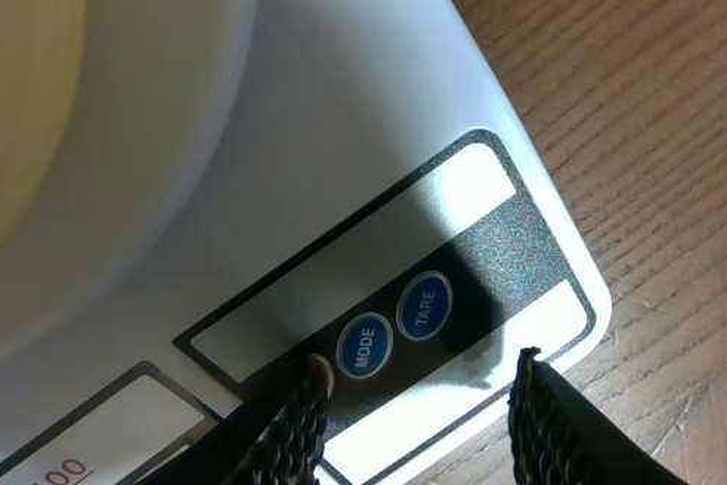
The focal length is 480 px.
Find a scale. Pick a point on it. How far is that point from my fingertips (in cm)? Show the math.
Where the fingertips would meet: pixel (416, 389), depth ≈ 9.5 cm
Scale: pixel (297, 204), depth ≈ 8.2 cm
Forward = object depth − fingertip depth = 8.2 − 9.5 = -1.3 cm
Right of the fingertips ≈ -2.0 cm
Down from the fingertips ≈ -3.6 cm
Straight-line distance = √(forward² + right² + down²) = √((-1.3)² + (-2.0)² + (-3.6)²) = 4.3 cm
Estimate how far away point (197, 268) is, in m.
0.081
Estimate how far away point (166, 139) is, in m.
0.068
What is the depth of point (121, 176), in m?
0.067
